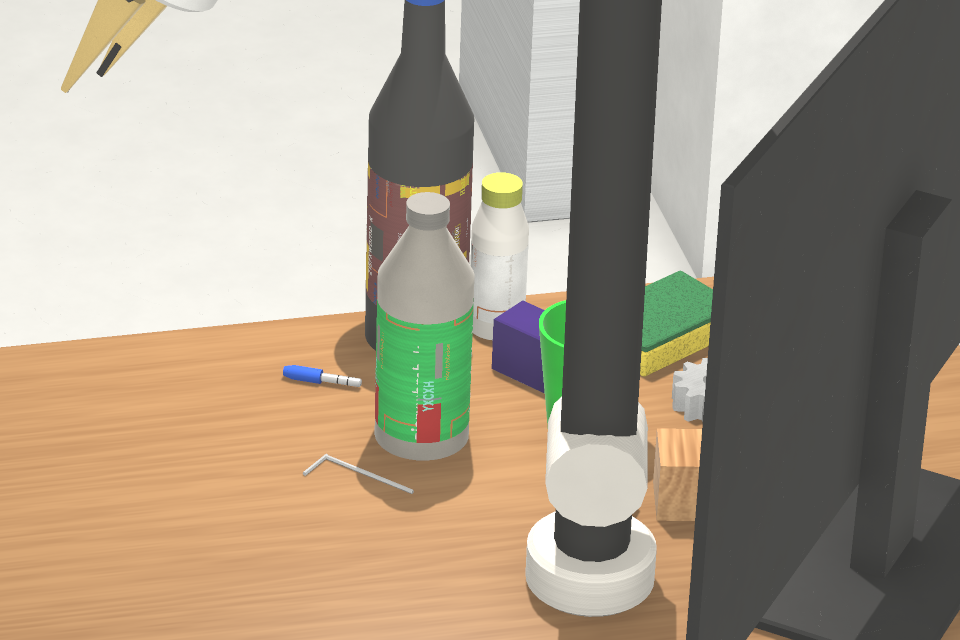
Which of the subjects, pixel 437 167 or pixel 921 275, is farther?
pixel 437 167

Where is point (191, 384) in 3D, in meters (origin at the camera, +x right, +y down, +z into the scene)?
(-0.210, 0.047, 2.688)

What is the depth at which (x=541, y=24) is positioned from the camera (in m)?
4.21

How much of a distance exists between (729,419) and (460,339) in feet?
1.44

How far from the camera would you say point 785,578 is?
2.37m

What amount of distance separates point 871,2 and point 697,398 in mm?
1508

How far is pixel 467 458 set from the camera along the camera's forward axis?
2620 mm

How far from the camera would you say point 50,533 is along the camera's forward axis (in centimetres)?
252.8

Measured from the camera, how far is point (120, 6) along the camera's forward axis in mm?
2246

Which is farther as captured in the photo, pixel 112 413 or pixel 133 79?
pixel 133 79

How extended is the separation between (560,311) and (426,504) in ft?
0.57

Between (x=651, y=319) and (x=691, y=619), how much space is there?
0.54m

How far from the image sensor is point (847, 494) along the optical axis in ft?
8.06

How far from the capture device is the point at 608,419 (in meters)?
2.40

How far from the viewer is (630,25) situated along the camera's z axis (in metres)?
2.24

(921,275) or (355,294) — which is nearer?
(921,275)

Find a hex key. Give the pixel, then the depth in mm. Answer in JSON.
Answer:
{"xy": [357, 470], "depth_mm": 2599}

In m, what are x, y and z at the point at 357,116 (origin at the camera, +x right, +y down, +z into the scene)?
(-0.151, -0.251, 4.555)
